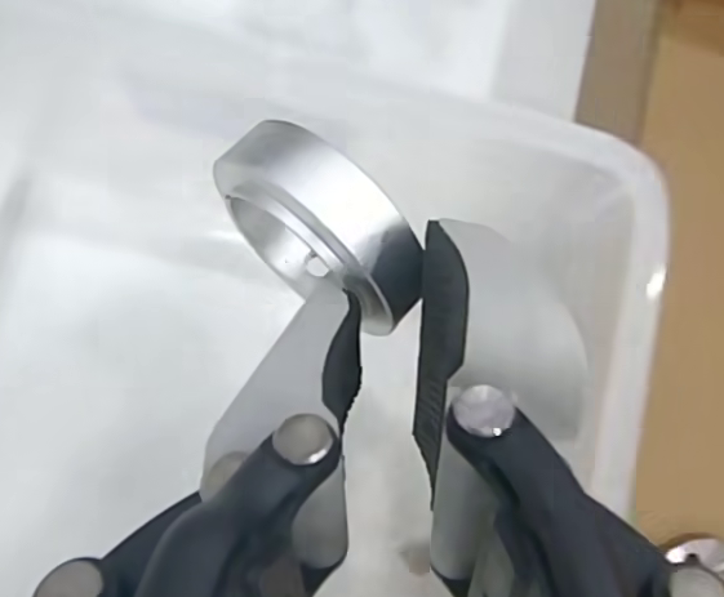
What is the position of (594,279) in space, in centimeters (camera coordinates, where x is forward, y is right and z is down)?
(13.8, 5.3, -0.3)

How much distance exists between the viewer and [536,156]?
13.3cm

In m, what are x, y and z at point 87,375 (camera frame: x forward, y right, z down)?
(0.211, -0.088, 0.026)

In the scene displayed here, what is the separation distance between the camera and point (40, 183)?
21.6cm

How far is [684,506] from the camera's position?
21.5 cm

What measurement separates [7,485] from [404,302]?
0.518ft

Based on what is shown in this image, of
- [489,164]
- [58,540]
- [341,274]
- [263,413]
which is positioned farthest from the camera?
[58,540]

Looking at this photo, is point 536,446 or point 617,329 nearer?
point 536,446

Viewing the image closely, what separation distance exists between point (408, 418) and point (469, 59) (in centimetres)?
13.5

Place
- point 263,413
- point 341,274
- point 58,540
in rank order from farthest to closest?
point 58,540
point 341,274
point 263,413

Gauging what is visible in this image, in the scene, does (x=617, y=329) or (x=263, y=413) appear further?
(x=617, y=329)

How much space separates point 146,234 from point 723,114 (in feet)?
0.742

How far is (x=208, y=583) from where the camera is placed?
0.235 feet

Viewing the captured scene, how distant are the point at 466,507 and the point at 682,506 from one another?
169 millimetres

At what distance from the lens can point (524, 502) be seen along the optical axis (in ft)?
0.249

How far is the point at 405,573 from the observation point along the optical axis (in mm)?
212

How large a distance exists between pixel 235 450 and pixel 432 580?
0.492 ft

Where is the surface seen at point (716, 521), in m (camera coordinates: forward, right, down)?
(0.215, 0.126, 0.081)

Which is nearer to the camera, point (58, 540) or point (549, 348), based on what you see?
point (549, 348)

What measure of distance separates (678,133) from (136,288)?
8.26 inches

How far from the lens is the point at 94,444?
209 mm

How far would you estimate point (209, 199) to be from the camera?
0.218 m

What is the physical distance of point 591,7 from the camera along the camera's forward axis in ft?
0.769
